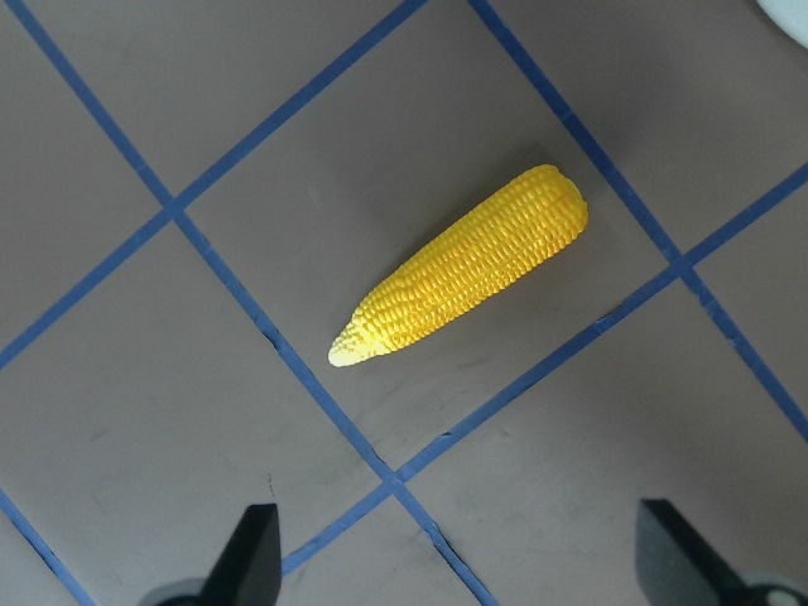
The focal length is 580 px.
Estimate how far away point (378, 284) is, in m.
0.391
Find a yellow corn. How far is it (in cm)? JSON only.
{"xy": [514, 230], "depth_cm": 33.7}
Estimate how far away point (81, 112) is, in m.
0.394
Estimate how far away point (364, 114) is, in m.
0.381
